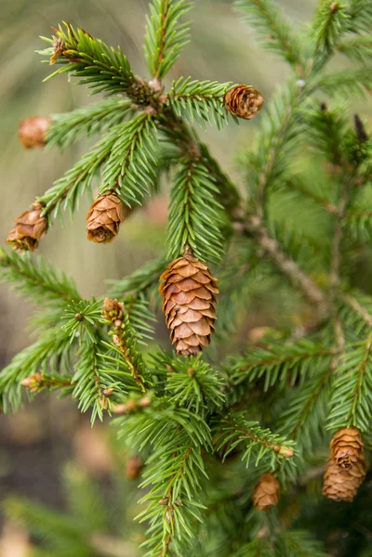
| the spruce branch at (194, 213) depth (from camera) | 345 mm |
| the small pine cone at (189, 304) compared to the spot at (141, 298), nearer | the small pine cone at (189, 304) |
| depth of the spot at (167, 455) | 324 mm |
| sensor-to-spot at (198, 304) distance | 326 mm |
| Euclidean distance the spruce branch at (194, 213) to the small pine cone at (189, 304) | 47 mm |
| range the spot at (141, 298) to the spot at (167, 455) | 93 mm |
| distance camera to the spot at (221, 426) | 339 mm |
